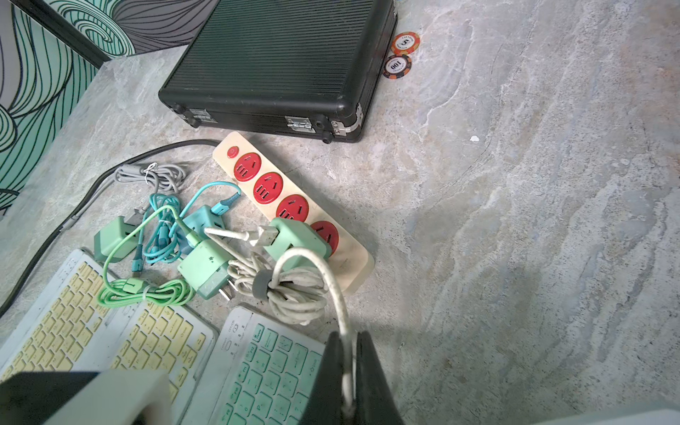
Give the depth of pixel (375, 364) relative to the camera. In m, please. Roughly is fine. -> 0.08 m
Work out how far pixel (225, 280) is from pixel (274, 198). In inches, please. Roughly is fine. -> 4 in
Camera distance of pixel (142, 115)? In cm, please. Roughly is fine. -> 45 cm
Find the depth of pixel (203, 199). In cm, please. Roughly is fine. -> 33 cm
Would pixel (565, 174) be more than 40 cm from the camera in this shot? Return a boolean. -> false
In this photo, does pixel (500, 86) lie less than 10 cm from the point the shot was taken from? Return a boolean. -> false
